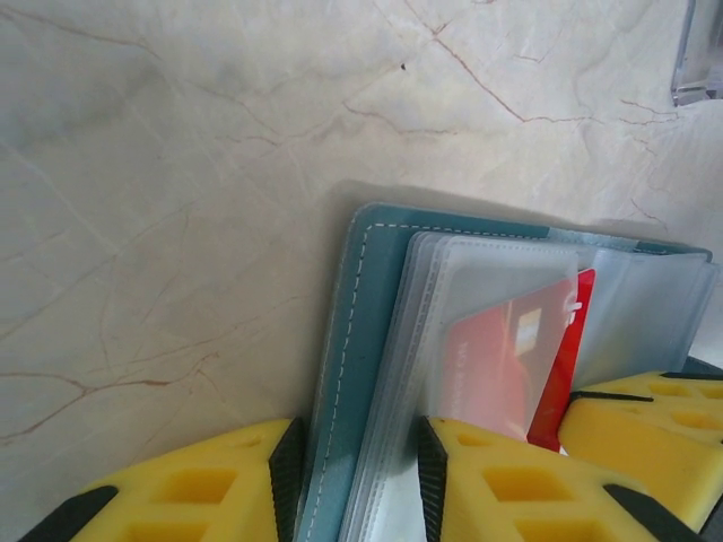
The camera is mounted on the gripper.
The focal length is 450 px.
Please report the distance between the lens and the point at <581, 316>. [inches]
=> Its depth is about 4.8 in.
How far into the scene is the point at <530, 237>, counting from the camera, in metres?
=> The camera is 0.108 m from the point at <530, 237>.
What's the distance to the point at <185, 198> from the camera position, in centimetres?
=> Close to 6.5 cm.
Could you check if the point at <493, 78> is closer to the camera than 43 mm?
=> nope
